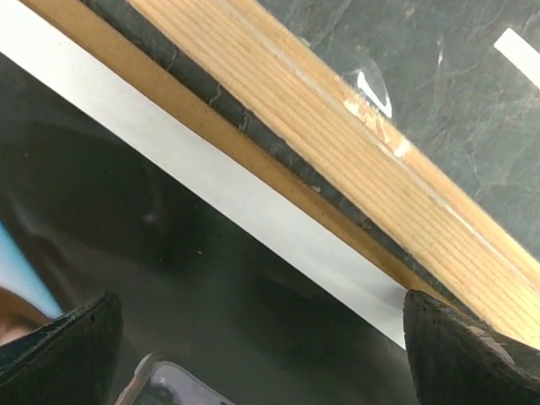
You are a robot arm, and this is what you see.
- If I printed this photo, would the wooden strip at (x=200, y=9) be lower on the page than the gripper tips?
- no
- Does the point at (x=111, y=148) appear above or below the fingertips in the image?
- above
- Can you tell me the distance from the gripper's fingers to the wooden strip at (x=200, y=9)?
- about 3.4 inches
